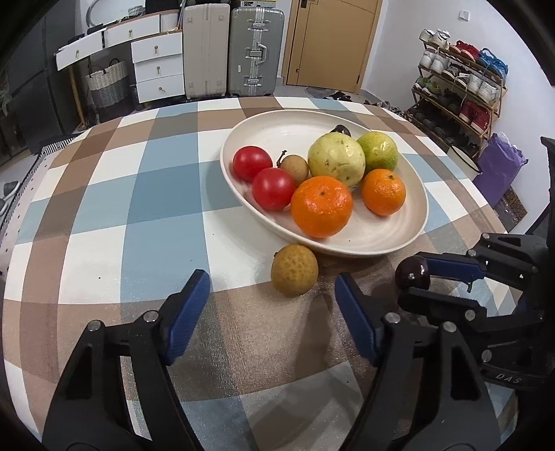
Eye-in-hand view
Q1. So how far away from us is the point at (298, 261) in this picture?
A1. It's roughly 0.142m from the lens.

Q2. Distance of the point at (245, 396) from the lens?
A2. About 0.106m from the camera.

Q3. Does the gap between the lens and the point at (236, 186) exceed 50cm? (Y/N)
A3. N

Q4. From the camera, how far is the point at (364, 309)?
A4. I'd say 0.078m.

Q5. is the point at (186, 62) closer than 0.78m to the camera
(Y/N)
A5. N

